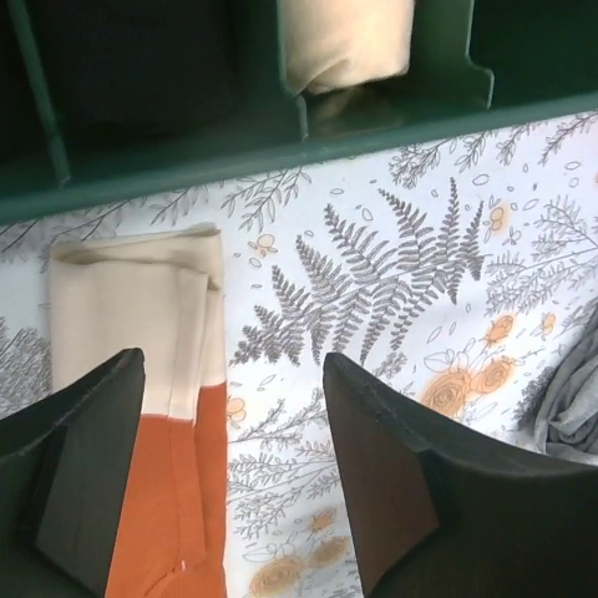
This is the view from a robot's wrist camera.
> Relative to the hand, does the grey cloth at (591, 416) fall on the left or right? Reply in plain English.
Horizontally, the grey cloth is offset from the gripper to the right.
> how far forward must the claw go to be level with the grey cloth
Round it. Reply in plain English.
The gripper's remaining advance to be level with the grey cloth is 8 centimeters.
